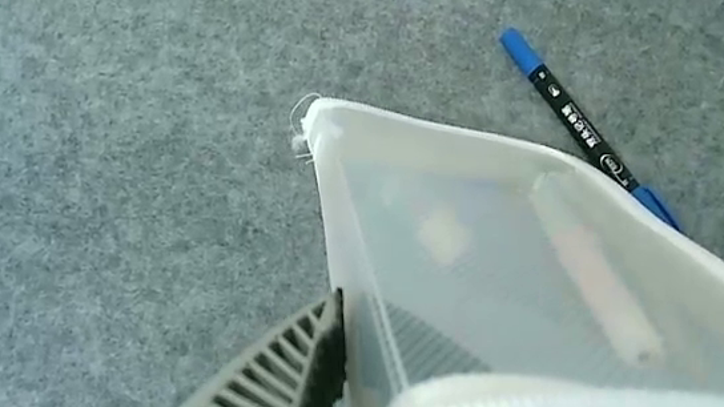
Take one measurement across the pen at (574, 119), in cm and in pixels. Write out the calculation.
Real size ≈ 11.8 cm
Edges: (502, 34), (652, 212)
Size in pixels = sqrt((652 - 502)^2 + (212 - 34)^2) = 233 px
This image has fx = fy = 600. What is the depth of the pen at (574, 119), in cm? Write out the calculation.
Depth = focal length * real size / size in pixels = 600 * 11.8 / 233 = 30.4 cm
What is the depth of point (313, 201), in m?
0.298
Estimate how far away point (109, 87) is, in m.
0.309
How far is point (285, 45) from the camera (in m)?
0.315
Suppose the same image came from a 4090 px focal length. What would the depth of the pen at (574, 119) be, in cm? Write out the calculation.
Depth = focal length * real size / size in pixels = 4090 * 11.8 / 233 = 207.1 cm
